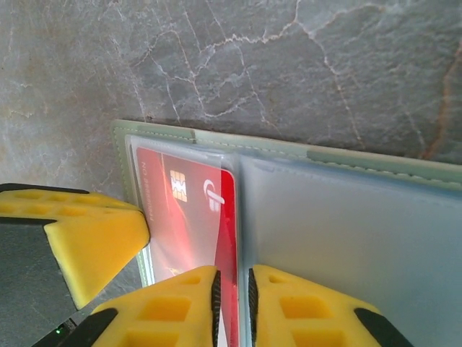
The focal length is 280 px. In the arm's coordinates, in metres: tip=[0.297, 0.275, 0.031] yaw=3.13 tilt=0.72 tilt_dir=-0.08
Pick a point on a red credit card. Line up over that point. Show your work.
Red credit card: pixel (188, 195)
Going straight down, the gripper lands at: (248, 266)
Error right in the picture ≈ -0.031 m
Error up in the picture ≈ 0.016 m
Picture right, in the arm's axes = (cos(yaw), sin(yaw)) = (cos(3.13), sin(3.13)) = (-1.000, 0.012)
Picture up, in the arm's axes = (-sin(yaw), cos(yaw)) = (-0.012, -1.000)
Move = error right × picture right + error up × picture up = -0.031 × (-1.000, 0.012) + 0.016 × (-0.012, -1.000) = (0.031, -0.016) m
Goal = tip + move = (0.297, 0.275) + (0.031, -0.016) = (0.328, 0.259) m
Distance to move = √(0.031² + (-0.016)²) = 0.035 m
Lined up before the move (within 0.02 m)? 0.035 ≥ 0.02, so no
